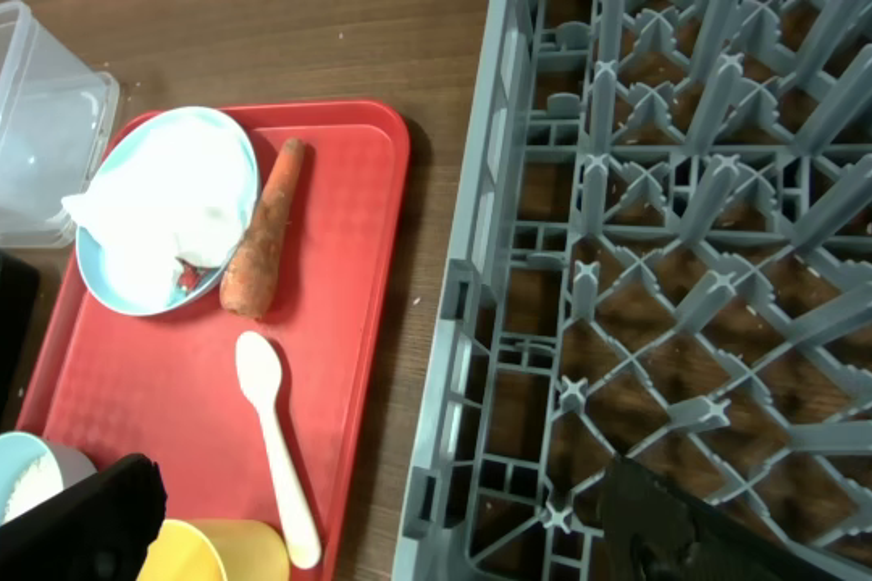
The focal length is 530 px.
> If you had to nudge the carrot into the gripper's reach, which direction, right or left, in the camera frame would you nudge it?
Right
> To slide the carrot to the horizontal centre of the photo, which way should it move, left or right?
Right
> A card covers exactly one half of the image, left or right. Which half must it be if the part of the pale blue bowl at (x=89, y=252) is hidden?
Left
